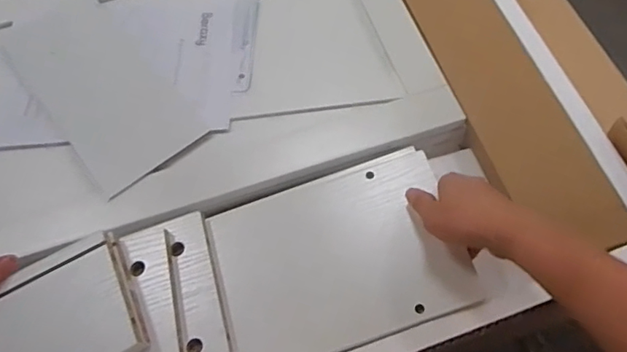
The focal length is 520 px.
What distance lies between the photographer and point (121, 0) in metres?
0.701

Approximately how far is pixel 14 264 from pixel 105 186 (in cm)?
11.1

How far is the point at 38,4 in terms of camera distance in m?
0.713

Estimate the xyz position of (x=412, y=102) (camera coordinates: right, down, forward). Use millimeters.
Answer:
(114, -84, 580)

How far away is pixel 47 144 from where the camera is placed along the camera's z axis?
609mm

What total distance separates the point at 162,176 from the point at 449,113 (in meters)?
0.320

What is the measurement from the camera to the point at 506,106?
27.02 inches

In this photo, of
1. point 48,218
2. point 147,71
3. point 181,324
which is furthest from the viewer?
point 147,71

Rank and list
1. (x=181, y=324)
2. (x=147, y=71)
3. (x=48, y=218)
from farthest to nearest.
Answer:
1. (x=147, y=71)
2. (x=48, y=218)
3. (x=181, y=324)

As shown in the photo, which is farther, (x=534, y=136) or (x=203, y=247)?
(x=534, y=136)

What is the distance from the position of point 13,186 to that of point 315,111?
1.122 feet

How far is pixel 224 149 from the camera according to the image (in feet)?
1.903

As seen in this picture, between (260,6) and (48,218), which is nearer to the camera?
(48,218)

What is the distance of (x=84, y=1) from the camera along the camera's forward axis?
70.1 cm

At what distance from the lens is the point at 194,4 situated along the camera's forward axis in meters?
0.676

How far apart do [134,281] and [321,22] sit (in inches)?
14.94

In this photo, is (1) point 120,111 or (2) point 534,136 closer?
(1) point 120,111

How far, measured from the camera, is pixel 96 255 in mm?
485

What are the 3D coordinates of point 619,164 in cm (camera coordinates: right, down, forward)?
(31.5, -1.2, 50.5)

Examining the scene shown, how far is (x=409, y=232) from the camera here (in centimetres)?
49.1

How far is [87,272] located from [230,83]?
10.22 inches

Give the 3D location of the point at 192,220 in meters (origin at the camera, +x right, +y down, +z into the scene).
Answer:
(-0.119, 0.044, 0.527)

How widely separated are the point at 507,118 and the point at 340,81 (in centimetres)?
24.8
